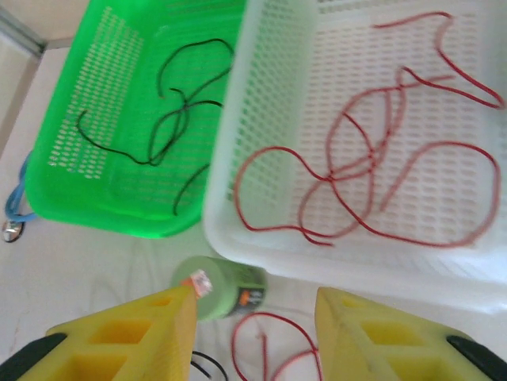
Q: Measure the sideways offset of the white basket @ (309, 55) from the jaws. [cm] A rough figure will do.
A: right by 7 cm
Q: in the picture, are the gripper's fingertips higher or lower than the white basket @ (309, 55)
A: lower
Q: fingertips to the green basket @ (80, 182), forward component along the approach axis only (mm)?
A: 302 mm
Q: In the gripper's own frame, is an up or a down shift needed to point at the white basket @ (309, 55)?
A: up
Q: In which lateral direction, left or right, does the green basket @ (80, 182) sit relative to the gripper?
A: left
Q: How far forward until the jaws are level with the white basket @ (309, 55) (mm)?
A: 348 mm
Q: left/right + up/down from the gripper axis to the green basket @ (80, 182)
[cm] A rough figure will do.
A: left by 23 cm, then down by 10 cm
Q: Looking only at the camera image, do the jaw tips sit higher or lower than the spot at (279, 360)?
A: higher
